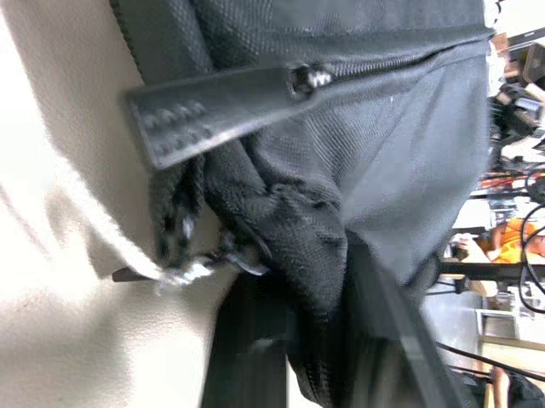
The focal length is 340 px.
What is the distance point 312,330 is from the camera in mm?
66

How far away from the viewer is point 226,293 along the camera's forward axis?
6.5 cm

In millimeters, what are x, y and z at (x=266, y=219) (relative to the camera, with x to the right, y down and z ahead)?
(-1, 3, 65)

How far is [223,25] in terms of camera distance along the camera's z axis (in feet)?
0.22

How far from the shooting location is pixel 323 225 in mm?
69

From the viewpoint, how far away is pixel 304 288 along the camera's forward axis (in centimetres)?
6.3

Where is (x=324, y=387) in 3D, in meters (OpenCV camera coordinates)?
(0.010, 0.038, 0.068)

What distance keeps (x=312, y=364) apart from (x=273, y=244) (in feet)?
0.09

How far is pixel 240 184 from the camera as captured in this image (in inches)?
2.63

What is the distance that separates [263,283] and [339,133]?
0.157 ft

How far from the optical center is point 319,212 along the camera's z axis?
7.1 centimetres

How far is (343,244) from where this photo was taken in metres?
0.07

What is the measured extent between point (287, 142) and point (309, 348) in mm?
44

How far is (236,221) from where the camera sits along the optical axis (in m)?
0.07

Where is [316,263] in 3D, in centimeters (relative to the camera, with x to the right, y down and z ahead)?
(0.8, 1.2, 6.4)

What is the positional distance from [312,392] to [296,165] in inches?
1.92

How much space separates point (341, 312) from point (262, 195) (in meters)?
0.03

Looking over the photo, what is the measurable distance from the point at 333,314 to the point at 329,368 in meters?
0.01
